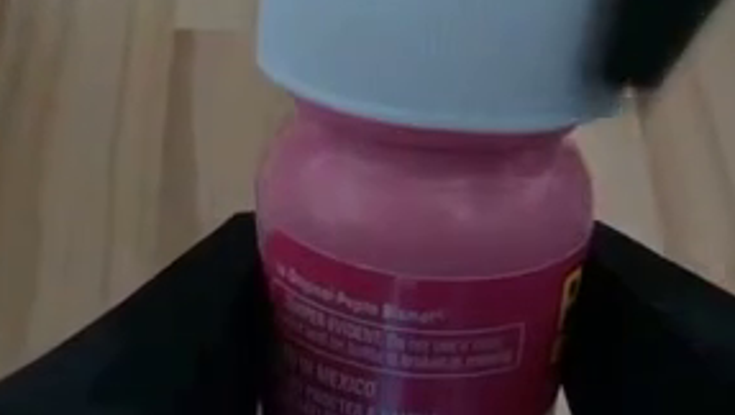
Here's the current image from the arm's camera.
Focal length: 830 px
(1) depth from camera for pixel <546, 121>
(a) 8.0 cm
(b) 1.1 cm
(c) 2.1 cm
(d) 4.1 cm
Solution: (a)
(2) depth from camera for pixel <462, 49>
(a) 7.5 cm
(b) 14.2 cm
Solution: (a)
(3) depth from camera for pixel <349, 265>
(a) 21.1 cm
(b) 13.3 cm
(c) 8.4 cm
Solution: (c)
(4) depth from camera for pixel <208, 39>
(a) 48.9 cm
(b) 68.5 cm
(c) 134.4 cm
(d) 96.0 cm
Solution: (a)
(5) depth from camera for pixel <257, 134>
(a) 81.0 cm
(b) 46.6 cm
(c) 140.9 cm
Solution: (b)
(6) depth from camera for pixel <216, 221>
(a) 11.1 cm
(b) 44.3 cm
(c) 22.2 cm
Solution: (b)
